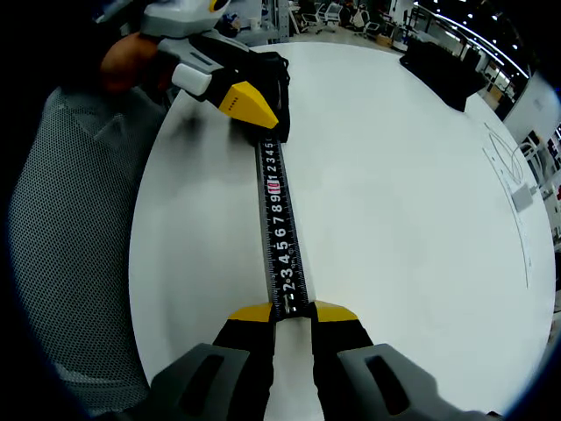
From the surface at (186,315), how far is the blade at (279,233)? Around 0.105 m, point to point.
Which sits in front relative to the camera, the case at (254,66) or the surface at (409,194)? the case at (254,66)
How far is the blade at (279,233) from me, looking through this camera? Roughly 0.131 m from the viewpoint.
